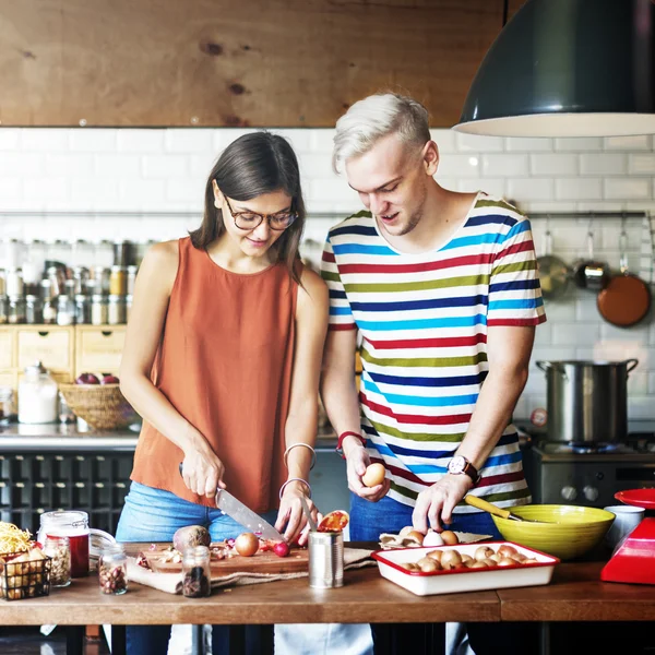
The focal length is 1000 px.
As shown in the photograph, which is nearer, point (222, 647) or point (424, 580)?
point (424, 580)

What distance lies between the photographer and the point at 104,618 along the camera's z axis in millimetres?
2072

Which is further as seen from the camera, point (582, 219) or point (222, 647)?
point (582, 219)

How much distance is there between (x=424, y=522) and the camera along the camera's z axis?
2.50m

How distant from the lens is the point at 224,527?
2654mm

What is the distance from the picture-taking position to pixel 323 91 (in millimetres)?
5305

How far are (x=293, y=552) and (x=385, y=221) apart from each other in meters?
0.93

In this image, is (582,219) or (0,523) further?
(582,219)

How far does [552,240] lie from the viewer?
5359 millimetres

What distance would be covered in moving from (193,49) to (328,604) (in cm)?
390

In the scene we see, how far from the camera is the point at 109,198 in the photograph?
17.5 feet

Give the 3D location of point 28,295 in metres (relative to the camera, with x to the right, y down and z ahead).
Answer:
(-1.58, -0.17, 5.28)

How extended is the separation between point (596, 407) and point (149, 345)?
2530 millimetres

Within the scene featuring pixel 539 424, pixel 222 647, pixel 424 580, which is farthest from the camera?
pixel 539 424

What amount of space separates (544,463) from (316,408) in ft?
6.39

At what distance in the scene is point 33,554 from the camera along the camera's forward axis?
84.8 inches

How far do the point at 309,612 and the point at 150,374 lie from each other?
3.20 ft

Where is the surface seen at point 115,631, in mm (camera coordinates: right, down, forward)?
(-494, 707, 2316)

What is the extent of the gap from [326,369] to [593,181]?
2.93m

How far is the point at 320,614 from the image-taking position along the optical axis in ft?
6.77

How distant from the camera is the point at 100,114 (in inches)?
209

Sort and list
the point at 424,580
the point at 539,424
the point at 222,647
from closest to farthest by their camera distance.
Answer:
the point at 424,580
the point at 222,647
the point at 539,424

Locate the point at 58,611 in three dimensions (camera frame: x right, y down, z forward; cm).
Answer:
(-56, 59, 207)
